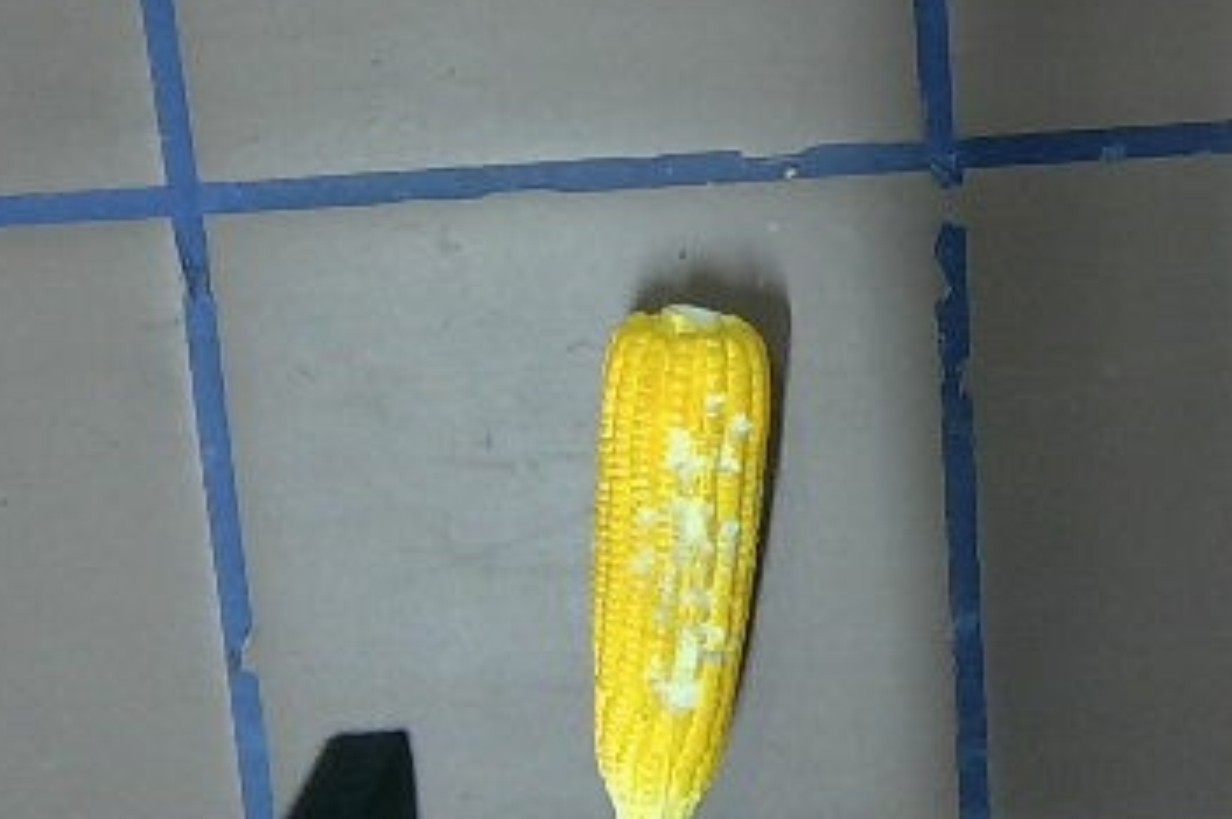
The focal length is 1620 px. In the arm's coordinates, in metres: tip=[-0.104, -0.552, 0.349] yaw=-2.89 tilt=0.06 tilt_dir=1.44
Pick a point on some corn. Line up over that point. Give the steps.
Corn: at (687, 369)
Spot straight below the gripper: (837, 188)
Gap right in the picture ~ -0.045 m
Gap up in the picture ~ -0.048 m
Picture right, in the arm's axes = (cos(yaw), sin(yaw)) = (cos(-2.89), sin(-2.89)) = (-0.969, -0.249)
Picture up, in the arm's axes = (-sin(yaw), cos(yaw)) = (0.249, -0.969)
Move = gap right * picture right + gap up * picture up = -0.045 * (-0.969, -0.249) + (-0.048) * (0.249, -0.969) = (0.032, 0.058) m
Goal = tip + move = (-0.104, -0.552) + (0.032, 0.058) = (-0.072, -0.494) m
Distance to move = sqrt(0.032**2 + 0.058**2) = 0.066 m
Lined up before the move (within 0.02 m)? 0.066 >= 0.02, so no
